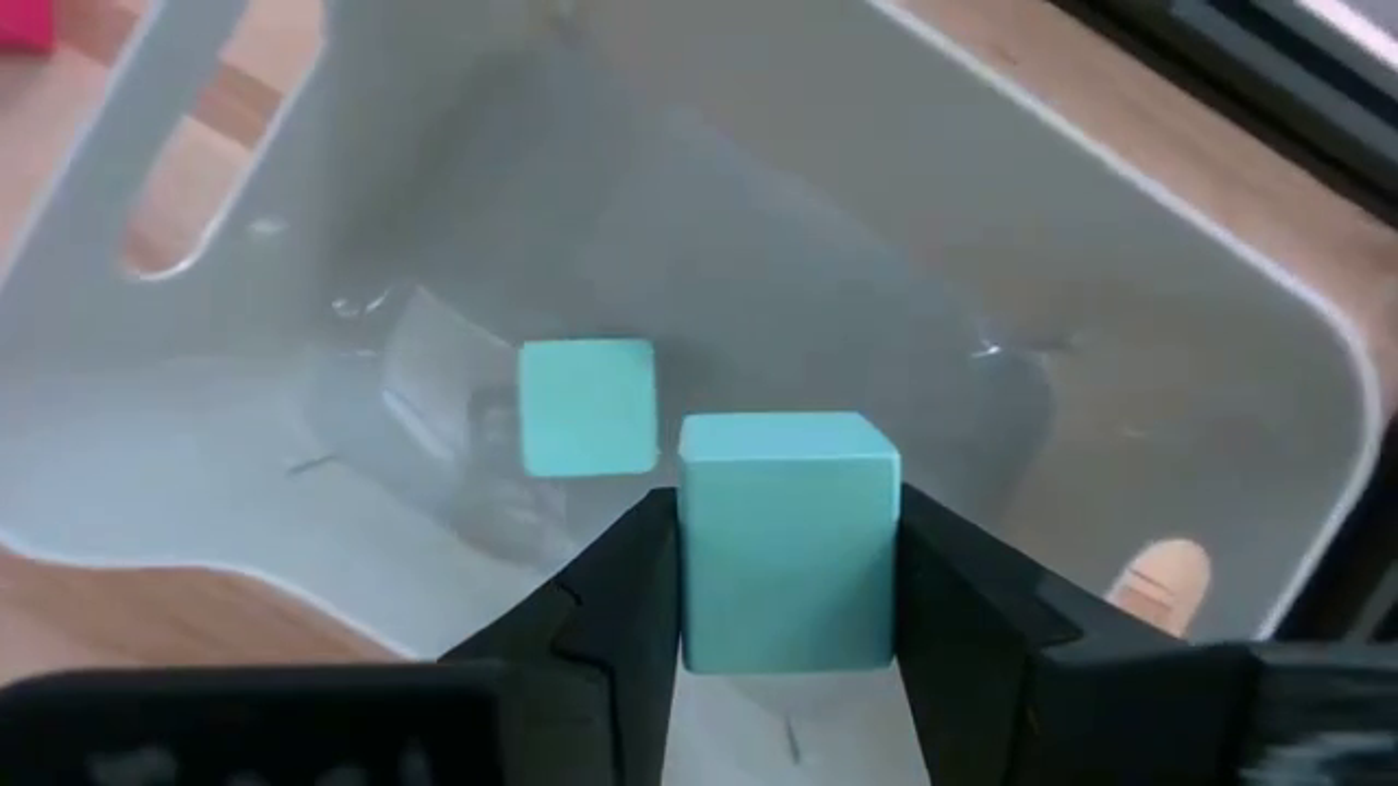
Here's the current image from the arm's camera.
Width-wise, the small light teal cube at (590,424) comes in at 0.030m.
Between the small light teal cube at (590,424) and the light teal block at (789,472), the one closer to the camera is the light teal block.
